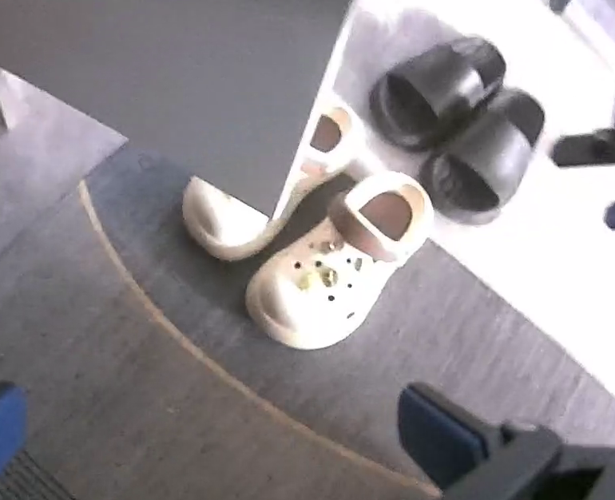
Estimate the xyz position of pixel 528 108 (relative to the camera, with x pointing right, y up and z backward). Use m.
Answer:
(0.330, 0.205, -0.816)

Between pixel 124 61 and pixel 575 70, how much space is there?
83.4 centimetres

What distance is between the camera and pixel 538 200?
0.784m

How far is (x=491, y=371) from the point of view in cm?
65.5

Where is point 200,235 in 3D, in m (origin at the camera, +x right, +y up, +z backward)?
(-0.111, 0.016, -0.615)

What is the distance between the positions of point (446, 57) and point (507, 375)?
42.9 centimetres

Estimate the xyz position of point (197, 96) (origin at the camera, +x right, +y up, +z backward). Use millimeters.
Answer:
(-74, 107, -398)

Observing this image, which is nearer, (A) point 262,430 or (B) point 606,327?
(A) point 262,430

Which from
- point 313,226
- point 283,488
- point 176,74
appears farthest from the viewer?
point 313,226

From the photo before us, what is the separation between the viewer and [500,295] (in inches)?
27.64

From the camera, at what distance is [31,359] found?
55.0 cm

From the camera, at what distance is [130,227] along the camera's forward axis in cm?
63.7

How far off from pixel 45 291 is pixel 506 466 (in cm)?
58.5

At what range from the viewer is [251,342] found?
61.0cm

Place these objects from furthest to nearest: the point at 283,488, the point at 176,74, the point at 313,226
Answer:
the point at 313,226
the point at 283,488
the point at 176,74

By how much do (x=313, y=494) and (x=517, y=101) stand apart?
607mm

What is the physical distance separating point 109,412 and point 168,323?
0.367 feet

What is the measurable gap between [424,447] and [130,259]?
0.542 m

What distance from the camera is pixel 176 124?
437 mm

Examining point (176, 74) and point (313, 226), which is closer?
point (176, 74)

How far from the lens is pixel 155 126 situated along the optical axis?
454mm

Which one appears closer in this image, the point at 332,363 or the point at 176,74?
the point at 176,74

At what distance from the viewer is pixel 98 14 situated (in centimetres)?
37.1
